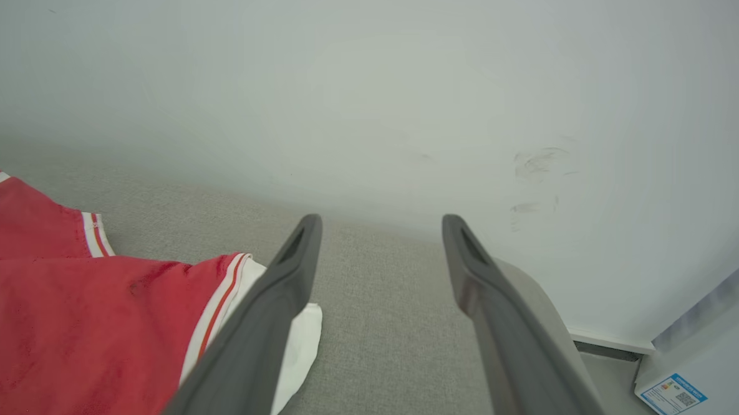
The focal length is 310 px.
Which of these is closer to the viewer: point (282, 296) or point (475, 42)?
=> Point (282, 296) is closest.
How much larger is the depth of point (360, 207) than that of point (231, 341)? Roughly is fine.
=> Point (360, 207) is farther by 531mm.
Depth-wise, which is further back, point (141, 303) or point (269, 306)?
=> Farther: point (141, 303)
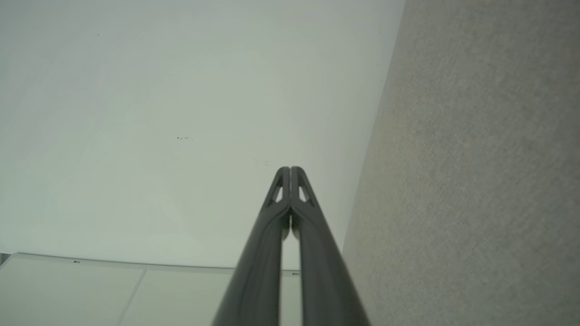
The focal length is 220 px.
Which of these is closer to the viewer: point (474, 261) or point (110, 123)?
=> Point (474, 261) is closest.
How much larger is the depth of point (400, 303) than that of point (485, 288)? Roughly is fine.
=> Point (400, 303) is farther by 111mm.
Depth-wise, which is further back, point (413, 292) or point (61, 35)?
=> Farther: point (61, 35)
